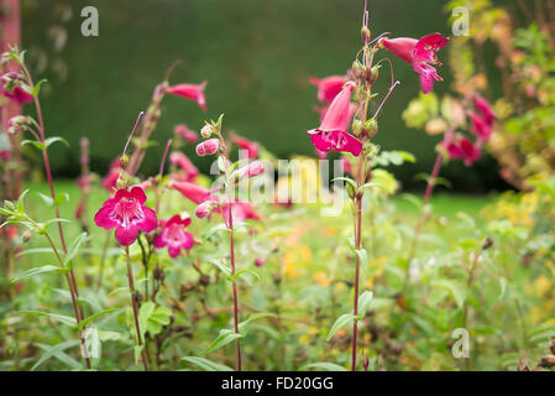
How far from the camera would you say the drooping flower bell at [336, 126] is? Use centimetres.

43

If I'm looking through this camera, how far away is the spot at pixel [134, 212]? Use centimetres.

45

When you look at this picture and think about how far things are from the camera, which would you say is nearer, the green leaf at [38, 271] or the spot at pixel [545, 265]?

green leaf at [38, 271]

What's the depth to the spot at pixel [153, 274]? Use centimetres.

51

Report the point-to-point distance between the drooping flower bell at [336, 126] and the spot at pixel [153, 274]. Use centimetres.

18

